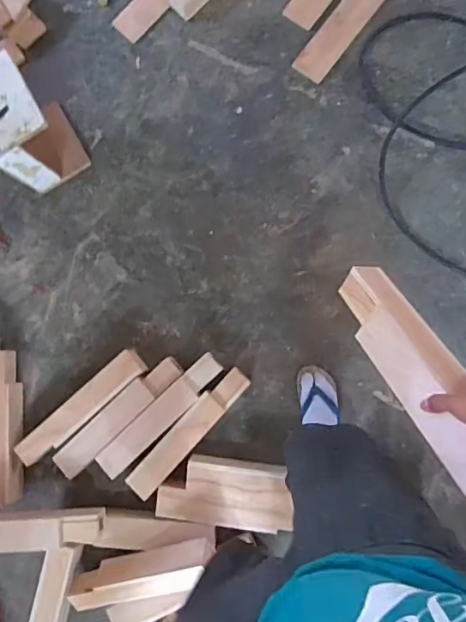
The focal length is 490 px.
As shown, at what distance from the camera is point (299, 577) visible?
0.527m

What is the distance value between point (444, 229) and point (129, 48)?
3.818 ft

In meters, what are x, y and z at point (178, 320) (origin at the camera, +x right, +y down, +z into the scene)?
(-0.170, 0.025, 1.505)

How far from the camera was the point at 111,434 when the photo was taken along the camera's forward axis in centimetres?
142.5

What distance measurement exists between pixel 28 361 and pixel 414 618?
143.6 centimetres

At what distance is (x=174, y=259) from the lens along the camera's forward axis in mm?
1499

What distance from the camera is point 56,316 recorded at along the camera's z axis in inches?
60.59

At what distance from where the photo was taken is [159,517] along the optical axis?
139.5cm

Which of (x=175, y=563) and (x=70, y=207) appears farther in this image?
(x=70, y=207)

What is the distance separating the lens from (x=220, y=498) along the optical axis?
4.601ft

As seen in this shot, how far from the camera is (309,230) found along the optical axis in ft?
4.840

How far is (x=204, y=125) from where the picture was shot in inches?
59.29

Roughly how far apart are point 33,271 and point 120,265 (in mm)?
288

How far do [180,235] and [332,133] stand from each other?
552 millimetres

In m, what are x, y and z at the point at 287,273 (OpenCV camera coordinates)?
(0.162, -0.116, 1.485)

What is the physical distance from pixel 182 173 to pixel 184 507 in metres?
0.985

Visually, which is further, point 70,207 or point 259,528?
point 70,207

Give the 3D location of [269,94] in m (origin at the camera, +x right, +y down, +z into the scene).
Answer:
(0.112, -0.668, 1.476)

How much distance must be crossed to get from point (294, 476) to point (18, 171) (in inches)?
41.83

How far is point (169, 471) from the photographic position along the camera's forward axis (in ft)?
4.624
